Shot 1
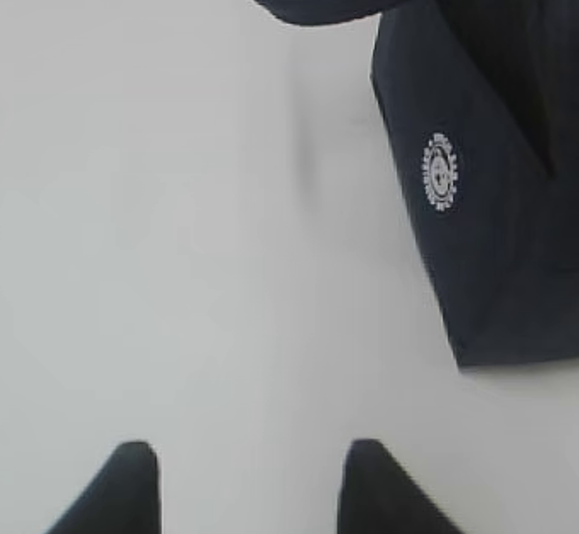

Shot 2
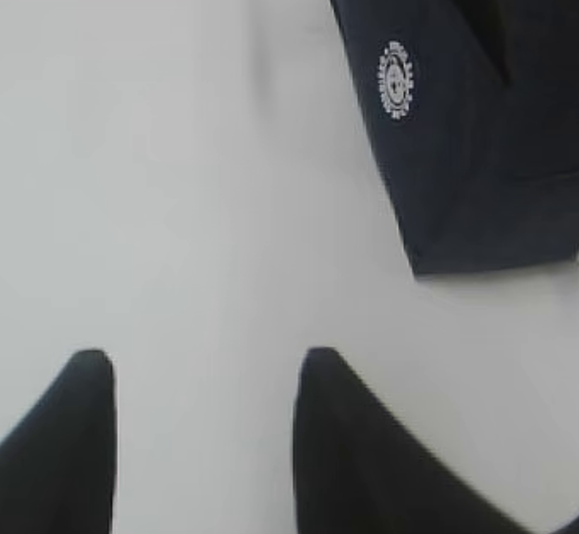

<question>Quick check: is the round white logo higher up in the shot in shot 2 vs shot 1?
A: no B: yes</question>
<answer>B</answer>
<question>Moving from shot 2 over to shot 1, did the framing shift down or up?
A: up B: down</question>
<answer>A</answer>
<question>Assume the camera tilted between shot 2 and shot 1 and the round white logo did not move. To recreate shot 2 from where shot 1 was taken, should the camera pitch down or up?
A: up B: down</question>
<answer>B</answer>
